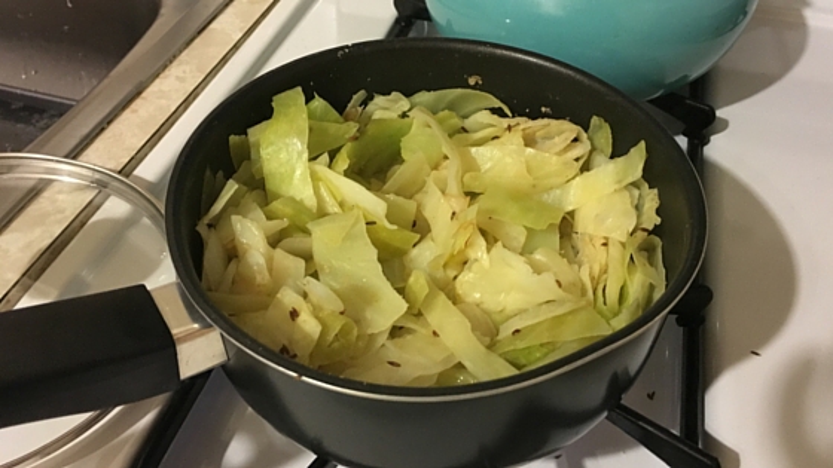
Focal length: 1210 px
the cooked cabbage at x=429, y=235 tip-to-tip length ... 17.0 cm
distance from camera to the cooked cabbage at x=429, y=235 ... 45.1 cm
